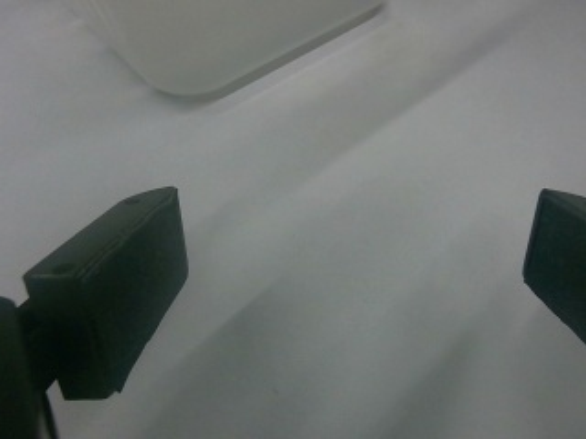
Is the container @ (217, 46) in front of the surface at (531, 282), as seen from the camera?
no

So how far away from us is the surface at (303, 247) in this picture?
13 centimetres.

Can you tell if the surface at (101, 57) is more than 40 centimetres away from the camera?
no

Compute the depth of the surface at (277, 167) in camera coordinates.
It's 15 centimetres away.

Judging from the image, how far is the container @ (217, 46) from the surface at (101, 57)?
approx 7 centimetres

